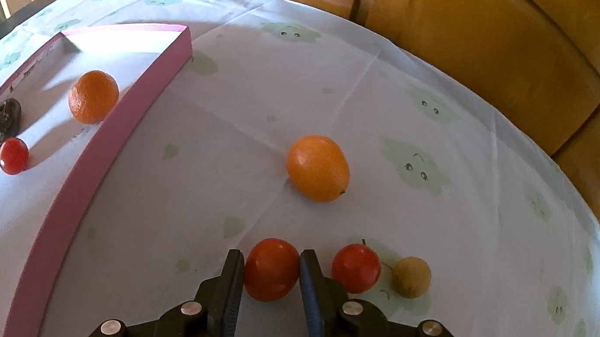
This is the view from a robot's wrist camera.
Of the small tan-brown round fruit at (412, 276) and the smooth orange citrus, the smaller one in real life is the small tan-brown round fruit.
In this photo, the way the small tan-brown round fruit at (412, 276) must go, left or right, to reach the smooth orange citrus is left.
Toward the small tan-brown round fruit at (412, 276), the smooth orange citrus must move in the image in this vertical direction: down.
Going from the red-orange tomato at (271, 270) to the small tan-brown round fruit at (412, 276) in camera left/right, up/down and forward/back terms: 7 cm right, 1 cm down and 1 cm forward.
